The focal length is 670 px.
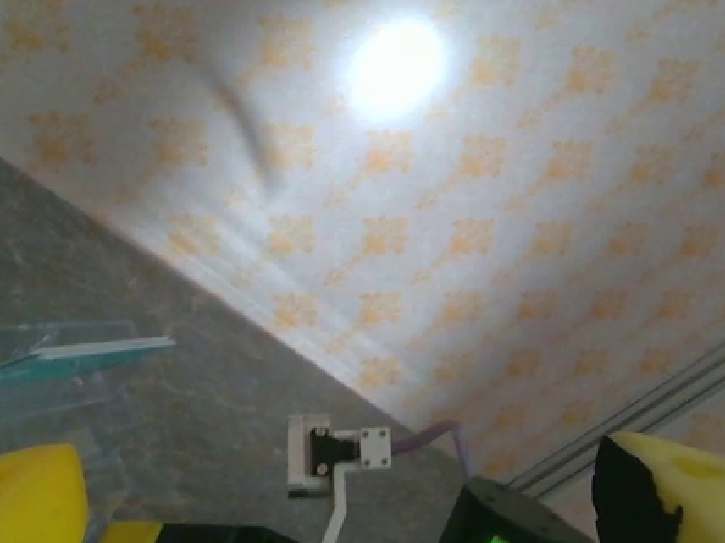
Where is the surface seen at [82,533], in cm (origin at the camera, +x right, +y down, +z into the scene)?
(-3.8, 3.5, 9.0)

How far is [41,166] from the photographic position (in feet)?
1.765

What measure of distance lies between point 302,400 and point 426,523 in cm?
19.1

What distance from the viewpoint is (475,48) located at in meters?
0.571

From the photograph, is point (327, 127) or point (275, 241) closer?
point (327, 127)

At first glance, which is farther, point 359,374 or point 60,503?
point 359,374

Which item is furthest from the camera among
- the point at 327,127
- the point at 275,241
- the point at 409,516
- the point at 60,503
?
the point at 409,516

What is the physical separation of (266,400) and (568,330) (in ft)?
1.301

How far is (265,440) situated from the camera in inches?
22.41

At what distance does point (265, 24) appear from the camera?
1.697ft

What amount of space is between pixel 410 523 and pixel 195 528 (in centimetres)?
43.0

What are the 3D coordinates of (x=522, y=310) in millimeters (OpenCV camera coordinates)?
(184, 44, 783)

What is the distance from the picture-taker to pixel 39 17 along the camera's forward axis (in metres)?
0.473

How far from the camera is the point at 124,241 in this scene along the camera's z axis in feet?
1.914

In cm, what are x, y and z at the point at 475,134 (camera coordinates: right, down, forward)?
(10.6, -13.0, 62.5)

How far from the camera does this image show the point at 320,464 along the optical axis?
0.342 metres

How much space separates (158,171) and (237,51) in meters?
0.128

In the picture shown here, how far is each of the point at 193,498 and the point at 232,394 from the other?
0.422 feet

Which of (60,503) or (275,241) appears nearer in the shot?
(60,503)

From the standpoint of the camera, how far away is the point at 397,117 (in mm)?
595

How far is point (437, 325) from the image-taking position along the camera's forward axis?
0.765 meters

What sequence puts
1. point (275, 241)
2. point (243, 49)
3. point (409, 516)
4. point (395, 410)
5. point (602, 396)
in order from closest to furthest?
point (243, 49) → point (275, 241) → point (409, 516) → point (395, 410) → point (602, 396)

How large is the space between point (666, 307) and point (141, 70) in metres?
0.666
